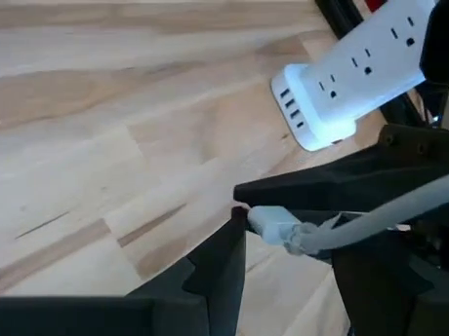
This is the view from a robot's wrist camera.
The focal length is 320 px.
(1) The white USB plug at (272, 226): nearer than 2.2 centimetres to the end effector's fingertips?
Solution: Yep.
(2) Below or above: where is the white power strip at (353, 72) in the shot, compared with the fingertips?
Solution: Above.
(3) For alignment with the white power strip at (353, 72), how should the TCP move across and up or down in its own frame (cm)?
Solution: Right: 6.5 centimetres and up: 4.5 centimetres.
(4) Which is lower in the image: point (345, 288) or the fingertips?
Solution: Point (345, 288).
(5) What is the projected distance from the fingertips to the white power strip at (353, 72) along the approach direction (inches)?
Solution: ~7.0 inches.
